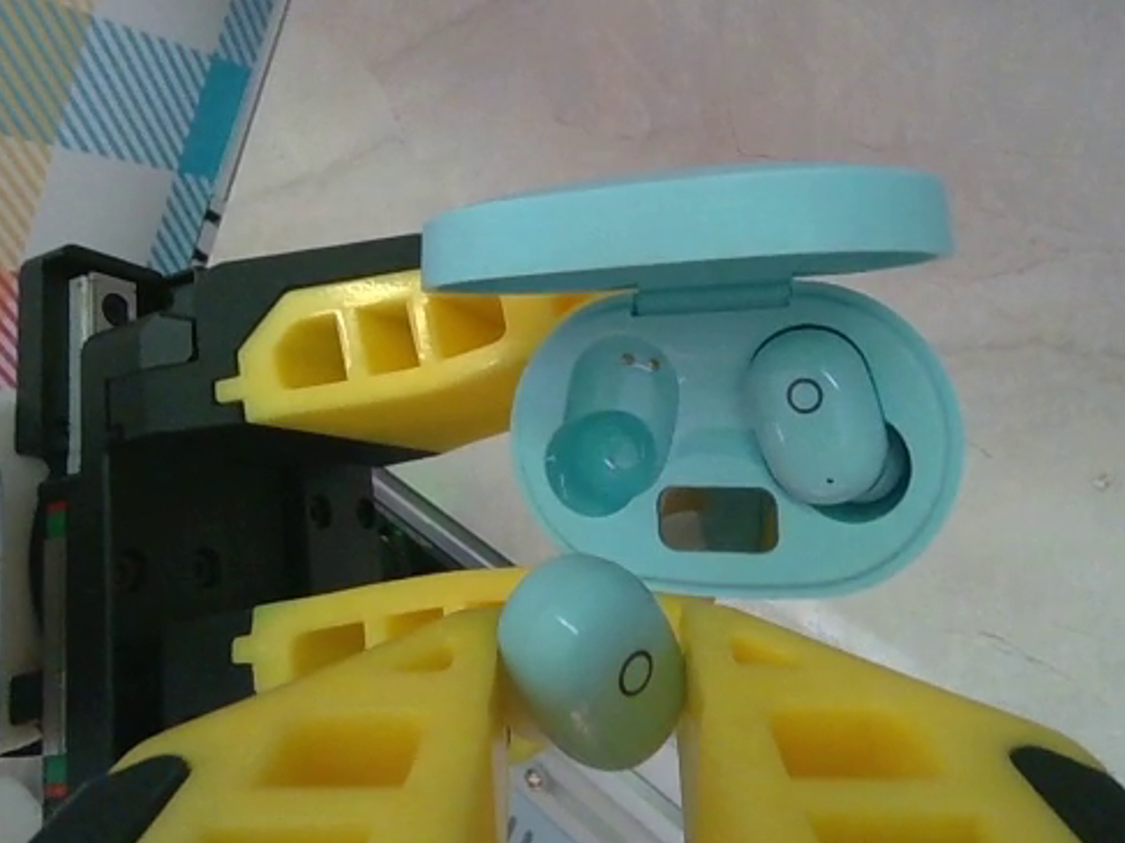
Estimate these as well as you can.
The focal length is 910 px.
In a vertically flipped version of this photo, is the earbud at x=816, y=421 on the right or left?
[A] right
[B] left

[A] right

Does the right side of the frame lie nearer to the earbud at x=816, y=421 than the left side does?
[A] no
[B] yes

[B] yes

